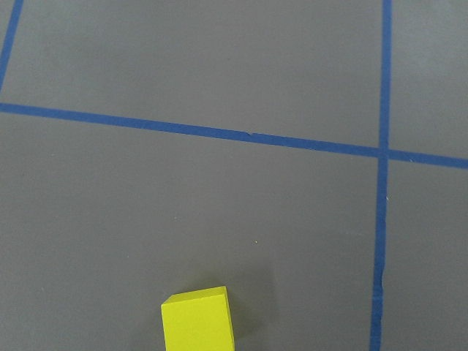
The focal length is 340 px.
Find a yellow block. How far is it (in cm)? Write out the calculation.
Pixel: (197, 325)
Endpoints: (164, 326), (230, 318)
Span in the image = √((230 - 164)² + (326 - 318)²) = 66 px
Actual span ≈ 5.1 cm
Depth = focal length · actual span / span in the image = 340 · 5.1 / 66 = 26.3 cm
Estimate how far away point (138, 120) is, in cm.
34.6
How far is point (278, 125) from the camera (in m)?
0.344
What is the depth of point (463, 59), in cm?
35.4
